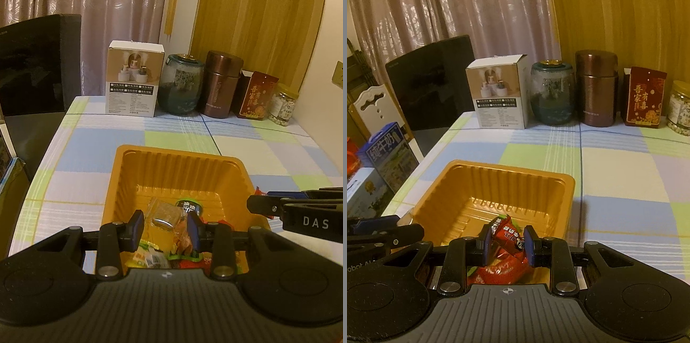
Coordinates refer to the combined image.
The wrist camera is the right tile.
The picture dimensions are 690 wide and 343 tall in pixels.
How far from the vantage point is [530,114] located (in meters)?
0.533

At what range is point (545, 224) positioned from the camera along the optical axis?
11.52 inches

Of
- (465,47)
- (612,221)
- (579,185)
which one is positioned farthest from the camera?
(465,47)

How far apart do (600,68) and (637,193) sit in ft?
0.963

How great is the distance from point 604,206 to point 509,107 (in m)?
0.324

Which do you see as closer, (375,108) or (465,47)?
(465,47)

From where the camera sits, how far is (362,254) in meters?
0.086

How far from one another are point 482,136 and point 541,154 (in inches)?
6.91

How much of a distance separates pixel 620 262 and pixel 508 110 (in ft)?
1.514

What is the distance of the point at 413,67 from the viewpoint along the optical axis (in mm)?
624

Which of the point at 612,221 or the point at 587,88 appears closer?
the point at 612,221

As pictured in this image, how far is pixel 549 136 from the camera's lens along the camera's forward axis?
47.5 cm

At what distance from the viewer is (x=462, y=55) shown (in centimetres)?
72.1

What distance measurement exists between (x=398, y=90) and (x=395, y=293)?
3.032ft

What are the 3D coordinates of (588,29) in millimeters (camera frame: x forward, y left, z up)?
(402, -191, 380)

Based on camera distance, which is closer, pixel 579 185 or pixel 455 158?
pixel 579 185

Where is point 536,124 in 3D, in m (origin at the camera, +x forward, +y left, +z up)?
(0.523, -0.049, 0.126)

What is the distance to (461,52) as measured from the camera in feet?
2.334

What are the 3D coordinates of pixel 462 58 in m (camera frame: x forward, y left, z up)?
(0.721, 0.231, 0.487)

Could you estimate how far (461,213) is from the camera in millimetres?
325

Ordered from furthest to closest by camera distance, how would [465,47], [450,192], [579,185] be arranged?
[465,47]
[579,185]
[450,192]

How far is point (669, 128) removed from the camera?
1.456 ft

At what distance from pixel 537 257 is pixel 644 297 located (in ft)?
0.185
